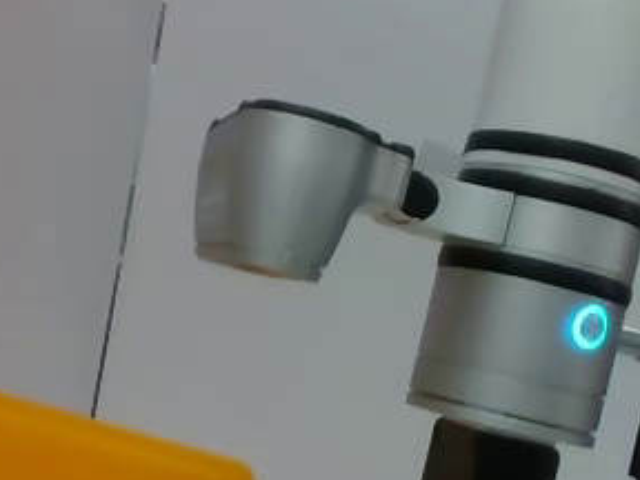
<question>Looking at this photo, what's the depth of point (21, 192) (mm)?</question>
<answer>761</answer>
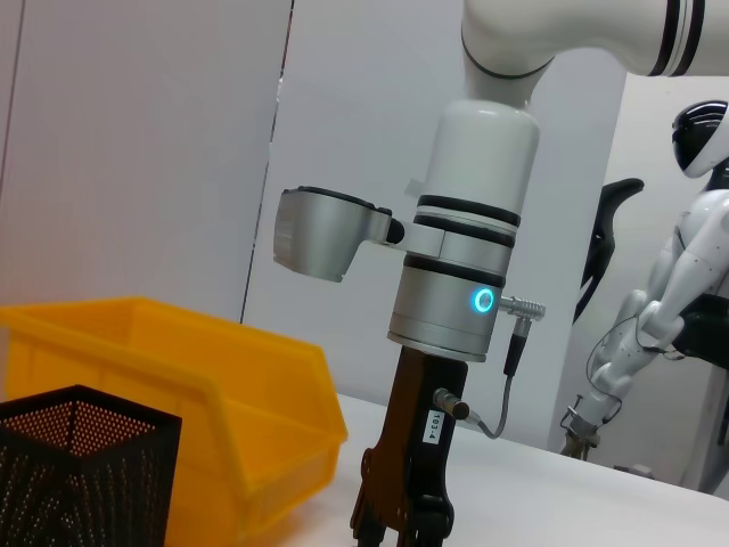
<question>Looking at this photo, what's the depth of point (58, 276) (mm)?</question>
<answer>568</answer>
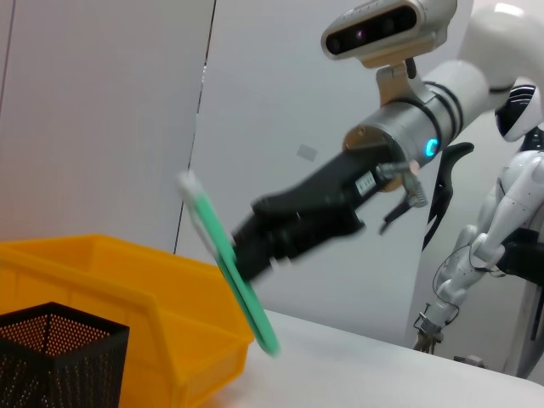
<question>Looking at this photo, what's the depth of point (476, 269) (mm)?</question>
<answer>1879</answer>
